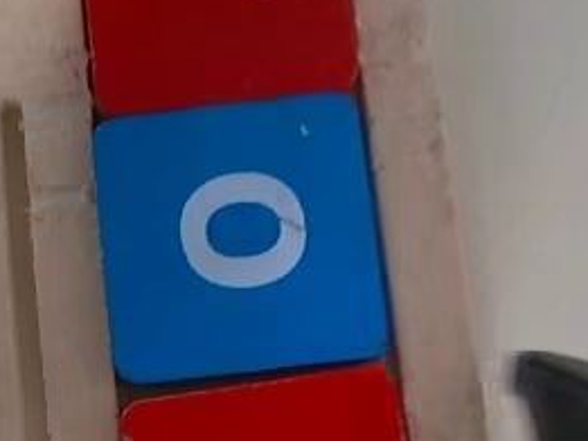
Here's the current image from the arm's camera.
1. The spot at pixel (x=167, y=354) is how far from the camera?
3.9 in
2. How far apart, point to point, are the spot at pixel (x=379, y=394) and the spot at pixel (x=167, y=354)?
1.0 in
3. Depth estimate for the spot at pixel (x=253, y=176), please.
4.2 in
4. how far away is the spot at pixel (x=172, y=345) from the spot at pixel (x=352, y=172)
1.2 in
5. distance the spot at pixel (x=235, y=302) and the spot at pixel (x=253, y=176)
0.6 in
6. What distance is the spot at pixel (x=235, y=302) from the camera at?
4.0 in
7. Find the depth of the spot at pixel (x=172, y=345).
4.0 in
